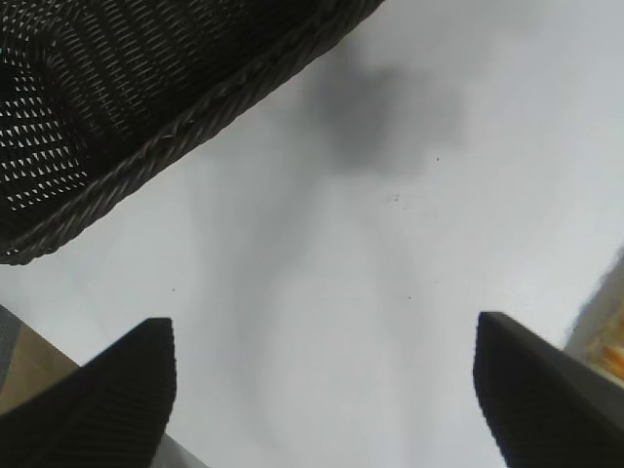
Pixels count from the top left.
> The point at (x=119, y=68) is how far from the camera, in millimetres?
355 millimetres.
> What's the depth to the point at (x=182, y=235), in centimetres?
36.3 centimetres.
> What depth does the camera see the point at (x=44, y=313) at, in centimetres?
40.4 centimetres.
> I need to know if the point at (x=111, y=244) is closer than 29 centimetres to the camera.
No.
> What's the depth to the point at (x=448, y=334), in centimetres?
32.1 centimetres.
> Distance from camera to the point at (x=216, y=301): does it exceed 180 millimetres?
Yes.
